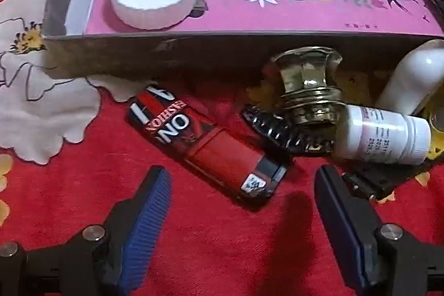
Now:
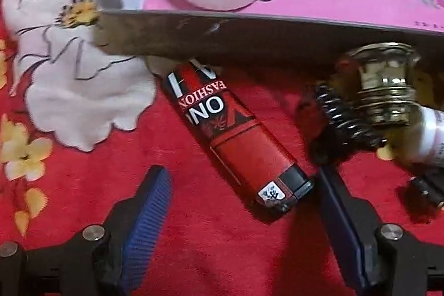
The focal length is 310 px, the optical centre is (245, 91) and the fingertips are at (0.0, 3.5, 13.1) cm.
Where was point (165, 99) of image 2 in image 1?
[106, 112]
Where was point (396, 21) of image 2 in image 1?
[325, 25]
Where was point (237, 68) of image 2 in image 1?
[173, 81]
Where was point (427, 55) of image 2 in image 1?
[355, 55]
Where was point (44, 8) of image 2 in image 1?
[0, 36]
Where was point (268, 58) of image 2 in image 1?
[201, 70]
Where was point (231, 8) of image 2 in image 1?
[163, 26]
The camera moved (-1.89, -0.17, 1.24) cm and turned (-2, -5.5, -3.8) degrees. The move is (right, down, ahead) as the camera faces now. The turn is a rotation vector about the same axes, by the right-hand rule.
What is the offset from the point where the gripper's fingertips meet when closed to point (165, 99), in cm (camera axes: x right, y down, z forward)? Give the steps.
In image 1: (106, 112)
Lens distortion: too large to triangulate
Depth by eye: about 13.5 cm
Right of the camera = (x - centre x) * depth / focal length = (165 - 245) * 13.5 / 310 = -3.5 cm
Down from the camera = (y - centre y) * depth / focal length = (99 - 91) * 13.5 / 310 = 0.3 cm
From the fingertips = (right, down, depth) - fingertips = (-3.5, 0.3, 13.5) - (0.0, 3.5, 13.1) = (-3.5, -3.2, 0.4) cm
Is that point where the fingertips would close? no
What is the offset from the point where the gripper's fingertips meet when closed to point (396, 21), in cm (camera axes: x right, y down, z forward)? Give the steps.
In image 1: (325, 25)
Lens distortion: too large to triangulate
Depth by eye: about 16.1 cm
Right of the camera: about 8.7 cm
Down from the camera: about -4.0 cm
From the fingertips = (right, down, depth) - fingertips = (8.7, -4.0, 16.1) - (0.0, 3.5, 13.1) = (8.7, -7.5, 3.0) cm
Is that point where the fingertips would close? no
